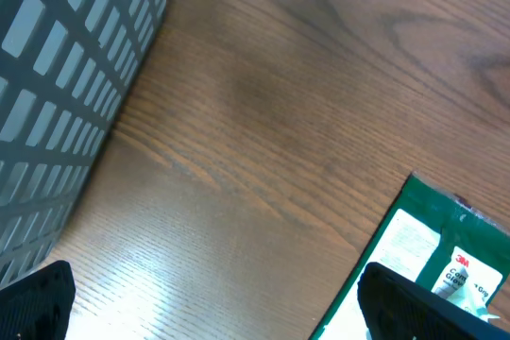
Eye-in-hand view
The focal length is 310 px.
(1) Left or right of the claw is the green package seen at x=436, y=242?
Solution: Right.
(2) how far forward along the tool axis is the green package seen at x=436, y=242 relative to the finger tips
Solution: 7.3 inches.
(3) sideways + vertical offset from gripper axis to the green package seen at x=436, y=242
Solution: Right: 9.3 inches and down: 5.4 inches.
